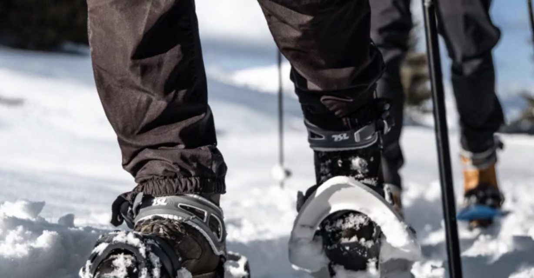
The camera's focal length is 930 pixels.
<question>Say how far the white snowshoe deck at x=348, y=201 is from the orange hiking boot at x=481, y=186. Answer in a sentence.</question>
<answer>The straight-line distance between the white snowshoe deck at x=348, y=201 and the orange hiking boot at x=481, y=186 is 98 cm.</answer>
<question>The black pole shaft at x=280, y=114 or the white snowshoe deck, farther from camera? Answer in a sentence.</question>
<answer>Between the black pole shaft at x=280, y=114 and the white snowshoe deck, the greater distance from the camera belongs to the black pole shaft.</answer>
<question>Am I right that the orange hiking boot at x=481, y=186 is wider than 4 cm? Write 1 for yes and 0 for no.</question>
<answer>1</answer>
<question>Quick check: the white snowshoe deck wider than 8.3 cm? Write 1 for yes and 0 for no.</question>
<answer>1</answer>
